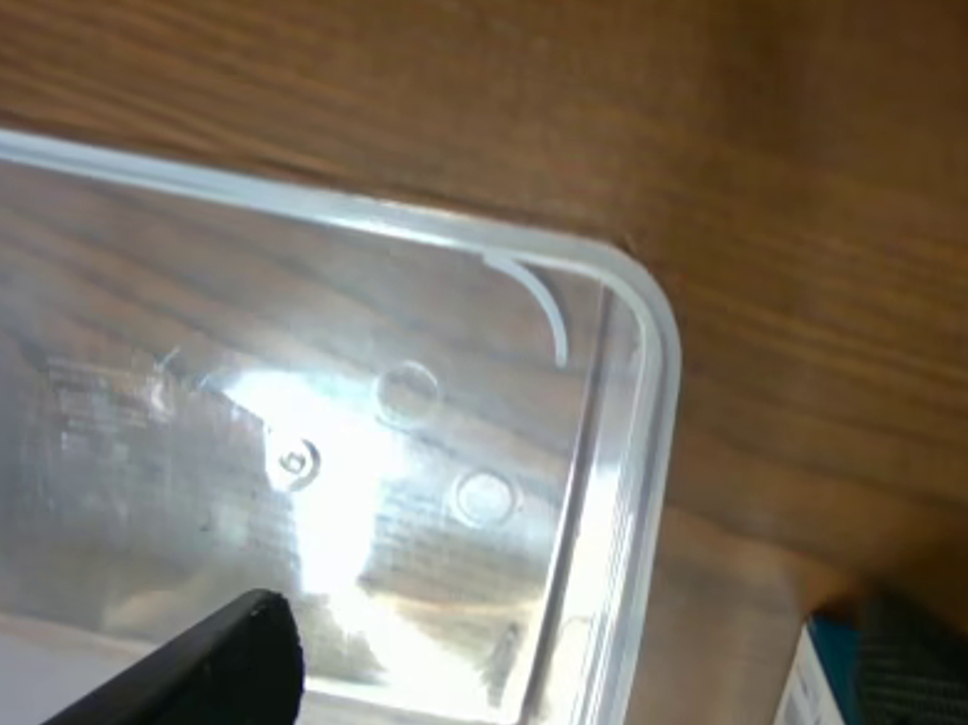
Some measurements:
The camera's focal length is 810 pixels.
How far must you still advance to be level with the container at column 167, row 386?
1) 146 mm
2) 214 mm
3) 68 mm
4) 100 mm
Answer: 1) 146 mm
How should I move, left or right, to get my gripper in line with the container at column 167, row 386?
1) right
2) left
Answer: 2) left
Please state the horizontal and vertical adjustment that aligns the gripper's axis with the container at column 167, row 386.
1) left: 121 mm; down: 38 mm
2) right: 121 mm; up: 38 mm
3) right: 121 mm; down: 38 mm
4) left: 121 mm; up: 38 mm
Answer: 1) left: 121 mm; down: 38 mm
